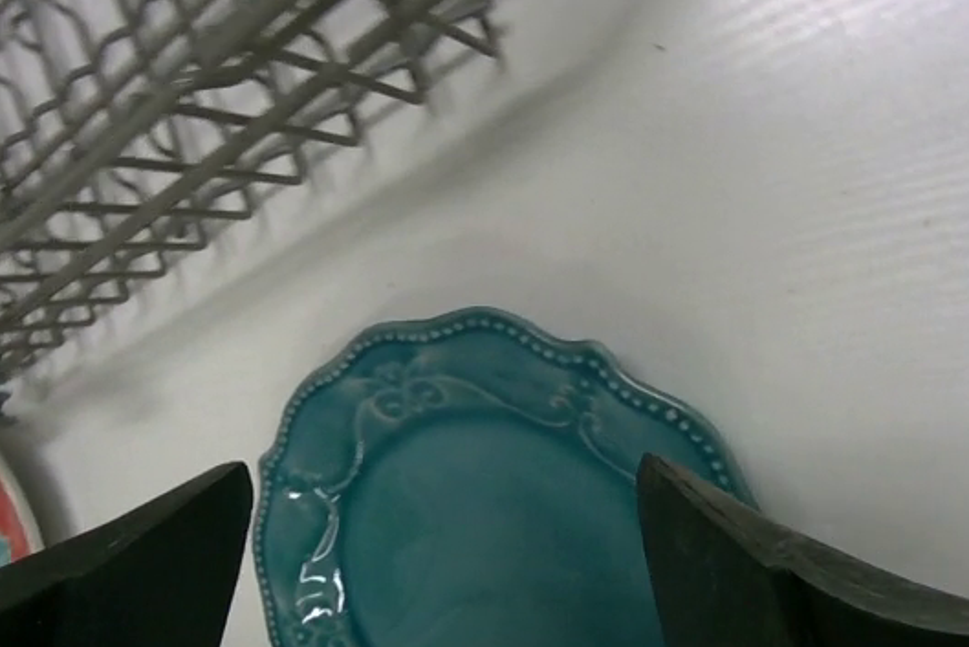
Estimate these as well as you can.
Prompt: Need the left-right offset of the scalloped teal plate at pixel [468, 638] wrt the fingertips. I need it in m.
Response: 0.005 m to the right

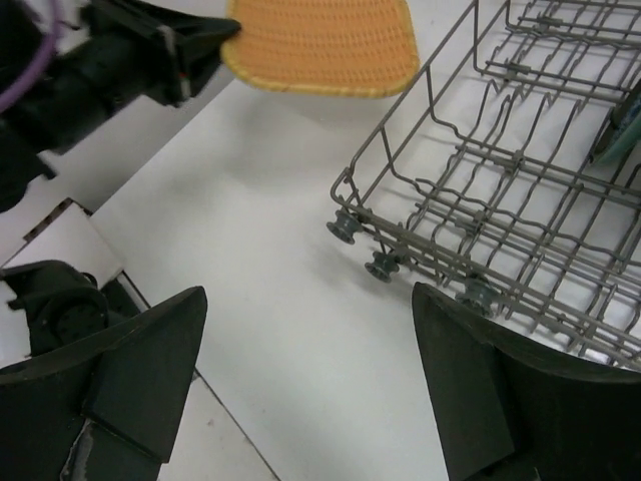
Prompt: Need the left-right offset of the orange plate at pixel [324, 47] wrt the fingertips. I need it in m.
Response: 0.008 m to the right

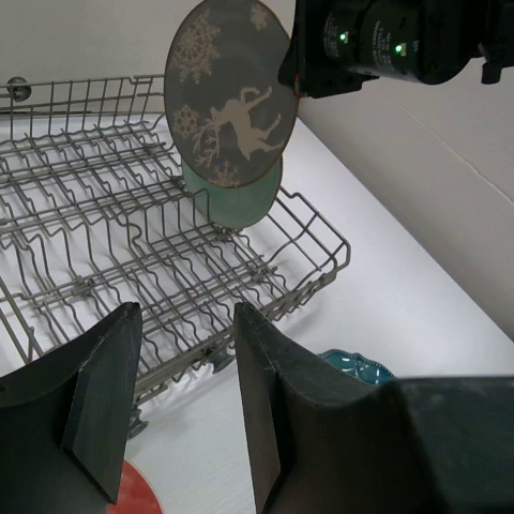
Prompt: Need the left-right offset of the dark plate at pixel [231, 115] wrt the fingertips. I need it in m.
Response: 0.041 m to the right

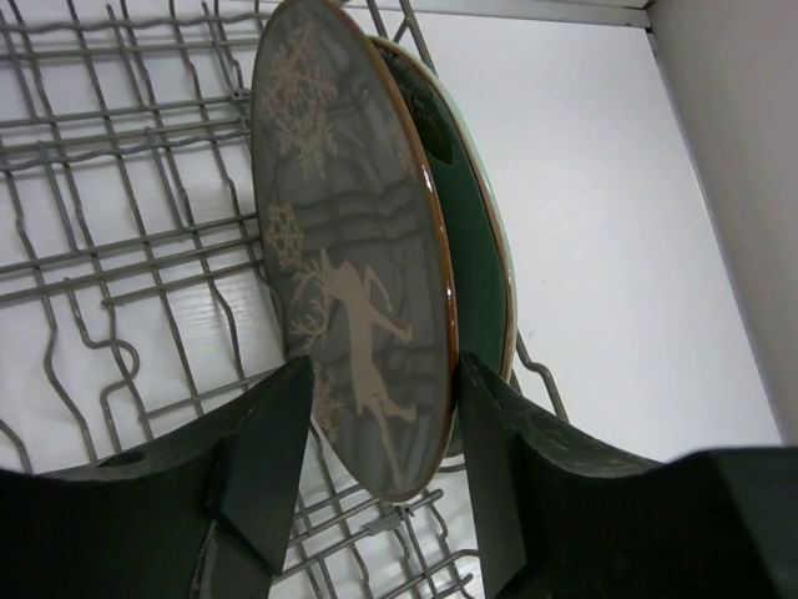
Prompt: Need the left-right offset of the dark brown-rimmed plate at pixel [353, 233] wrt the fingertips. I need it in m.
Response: 0.013 m to the left

